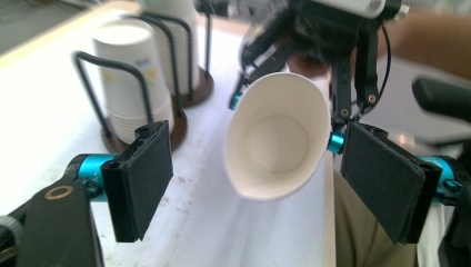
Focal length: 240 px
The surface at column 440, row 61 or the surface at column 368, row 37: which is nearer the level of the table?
The surface at column 440, row 61.

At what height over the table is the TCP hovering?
Approx. 0.156 m.

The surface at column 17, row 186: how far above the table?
Approx. 0.000 m.

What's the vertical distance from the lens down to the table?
Approx. 0.243 m.

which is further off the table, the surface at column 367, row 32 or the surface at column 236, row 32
The surface at column 367, row 32.

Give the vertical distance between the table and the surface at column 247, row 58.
Approx. 0.140 m.

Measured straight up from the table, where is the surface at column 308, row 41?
Approx. 0.160 m.

